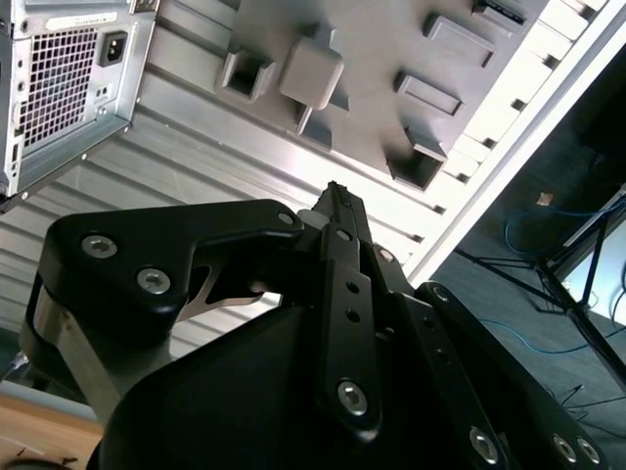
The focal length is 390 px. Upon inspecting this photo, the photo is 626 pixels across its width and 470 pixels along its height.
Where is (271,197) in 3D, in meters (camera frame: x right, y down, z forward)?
(-0.041, -0.035, 0.399)

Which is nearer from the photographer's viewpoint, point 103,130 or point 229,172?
point 103,130

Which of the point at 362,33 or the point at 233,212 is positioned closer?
the point at 233,212

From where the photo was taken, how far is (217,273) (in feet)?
0.330

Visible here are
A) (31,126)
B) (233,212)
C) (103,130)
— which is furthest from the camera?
(103,130)

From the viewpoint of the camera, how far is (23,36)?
0.176 m

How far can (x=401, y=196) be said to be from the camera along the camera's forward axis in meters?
0.392

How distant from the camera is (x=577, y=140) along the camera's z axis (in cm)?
119.4

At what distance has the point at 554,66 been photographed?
32.4cm

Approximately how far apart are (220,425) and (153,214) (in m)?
0.051

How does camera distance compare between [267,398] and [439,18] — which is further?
[439,18]

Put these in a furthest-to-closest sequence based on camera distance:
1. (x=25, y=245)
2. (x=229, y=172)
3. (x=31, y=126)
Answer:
1. (x=25, y=245)
2. (x=229, y=172)
3. (x=31, y=126)

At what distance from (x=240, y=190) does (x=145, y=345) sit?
0.331 meters

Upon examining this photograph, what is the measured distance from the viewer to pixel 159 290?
0.073m

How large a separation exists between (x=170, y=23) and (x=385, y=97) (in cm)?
19.1

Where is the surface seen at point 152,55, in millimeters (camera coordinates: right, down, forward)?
(-138, -152, 331)

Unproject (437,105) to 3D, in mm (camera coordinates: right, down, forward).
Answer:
(107, -108, 330)

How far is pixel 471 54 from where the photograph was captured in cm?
30.8

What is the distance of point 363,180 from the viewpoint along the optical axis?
1.262ft

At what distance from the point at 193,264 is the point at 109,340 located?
0.024 m

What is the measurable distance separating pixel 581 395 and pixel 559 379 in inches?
7.04

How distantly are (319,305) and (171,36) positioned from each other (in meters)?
0.319

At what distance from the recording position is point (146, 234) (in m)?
0.083
